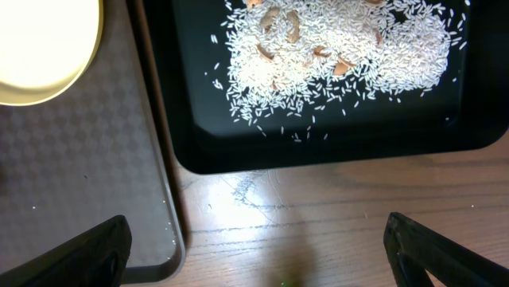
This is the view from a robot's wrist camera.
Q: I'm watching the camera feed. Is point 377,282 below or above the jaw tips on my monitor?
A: below
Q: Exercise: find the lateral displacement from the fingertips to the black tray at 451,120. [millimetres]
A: right: 185 millimetres
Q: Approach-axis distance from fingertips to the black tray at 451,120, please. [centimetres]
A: ~15 centimetres
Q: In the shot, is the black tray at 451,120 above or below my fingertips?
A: above
